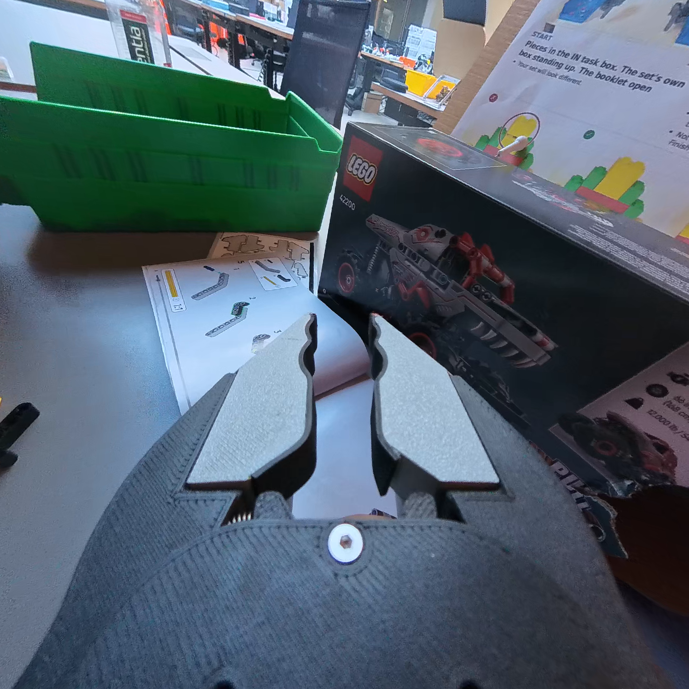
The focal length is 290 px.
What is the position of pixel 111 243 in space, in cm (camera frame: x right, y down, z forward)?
(-22.0, -9.5, 27.3)

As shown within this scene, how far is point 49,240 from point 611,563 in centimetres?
47.8

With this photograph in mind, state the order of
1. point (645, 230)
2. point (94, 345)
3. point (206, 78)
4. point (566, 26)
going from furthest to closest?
point (206, 78) > point (566, 26) > point (94, 345) > point (645, 230)

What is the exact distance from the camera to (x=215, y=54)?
4071 millimetres

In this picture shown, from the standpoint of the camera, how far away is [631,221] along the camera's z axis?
159mm

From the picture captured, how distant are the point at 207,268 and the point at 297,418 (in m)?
0.248

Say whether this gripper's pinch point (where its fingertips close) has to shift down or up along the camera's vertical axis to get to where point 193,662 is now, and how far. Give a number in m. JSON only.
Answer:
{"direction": "down", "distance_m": 0.056}

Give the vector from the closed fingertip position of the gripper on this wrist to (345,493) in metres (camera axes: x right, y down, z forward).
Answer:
(0.001, 0.100, 0.013)

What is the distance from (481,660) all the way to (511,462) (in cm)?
3.9

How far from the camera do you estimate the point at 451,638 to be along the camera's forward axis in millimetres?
40

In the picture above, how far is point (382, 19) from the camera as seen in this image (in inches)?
185.41

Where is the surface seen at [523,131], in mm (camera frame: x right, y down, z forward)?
(151, -180, 244)

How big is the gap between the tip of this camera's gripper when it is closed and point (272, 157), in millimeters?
218

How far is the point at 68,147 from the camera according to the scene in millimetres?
221

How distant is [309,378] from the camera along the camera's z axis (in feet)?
0.305

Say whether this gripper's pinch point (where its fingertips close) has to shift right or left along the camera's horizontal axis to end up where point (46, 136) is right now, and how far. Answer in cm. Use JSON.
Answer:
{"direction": "left", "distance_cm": 21.8}

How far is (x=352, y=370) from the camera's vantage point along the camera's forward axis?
0.212 m

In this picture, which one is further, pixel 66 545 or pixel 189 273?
pixel 189 273

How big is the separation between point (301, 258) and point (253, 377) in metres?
0.252

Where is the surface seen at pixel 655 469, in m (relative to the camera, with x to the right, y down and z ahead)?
(0.135, 0.054, 0.126)

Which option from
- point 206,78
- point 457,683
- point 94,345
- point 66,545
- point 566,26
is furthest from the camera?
point 206,78

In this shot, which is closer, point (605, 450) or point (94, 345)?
point (605, 450)

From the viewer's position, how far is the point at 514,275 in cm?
14.0

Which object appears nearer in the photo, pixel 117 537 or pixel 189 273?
pixel 117 537

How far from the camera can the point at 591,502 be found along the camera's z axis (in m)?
0.144

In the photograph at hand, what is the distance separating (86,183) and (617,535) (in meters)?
0.424

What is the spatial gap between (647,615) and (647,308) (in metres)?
0.176
